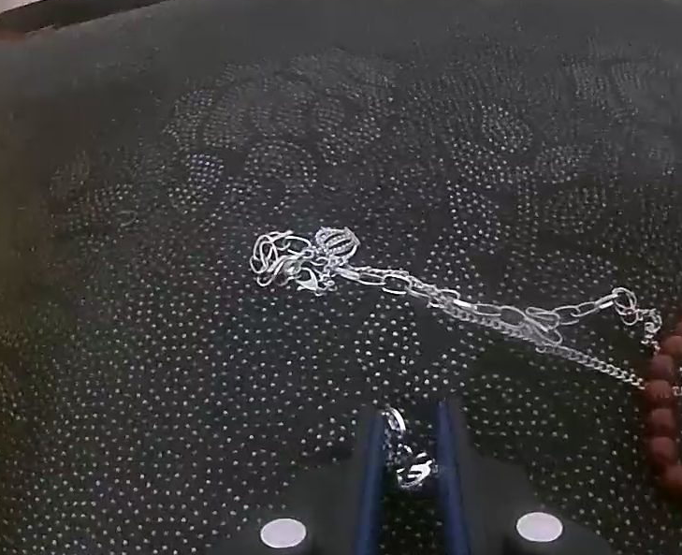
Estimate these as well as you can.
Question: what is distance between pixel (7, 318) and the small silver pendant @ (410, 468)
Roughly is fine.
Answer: 13 cm

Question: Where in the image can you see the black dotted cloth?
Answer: (307, 122)

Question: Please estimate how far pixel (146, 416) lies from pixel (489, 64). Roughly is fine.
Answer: 19 cm

